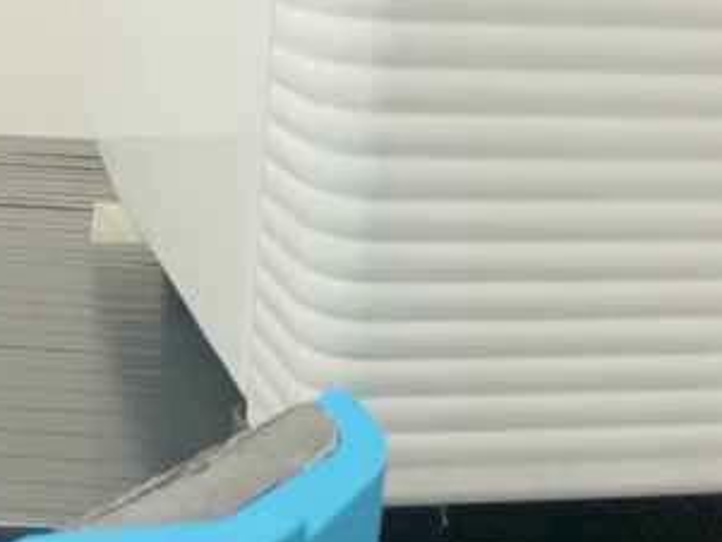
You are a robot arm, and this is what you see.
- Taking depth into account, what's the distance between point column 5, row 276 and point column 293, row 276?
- 0.319 m
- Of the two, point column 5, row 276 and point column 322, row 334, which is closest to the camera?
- Point column 322, row 334
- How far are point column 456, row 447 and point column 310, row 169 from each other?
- 0.063 m
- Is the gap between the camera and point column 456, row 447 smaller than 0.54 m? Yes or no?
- Yes
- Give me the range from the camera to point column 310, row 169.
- 0.208 m
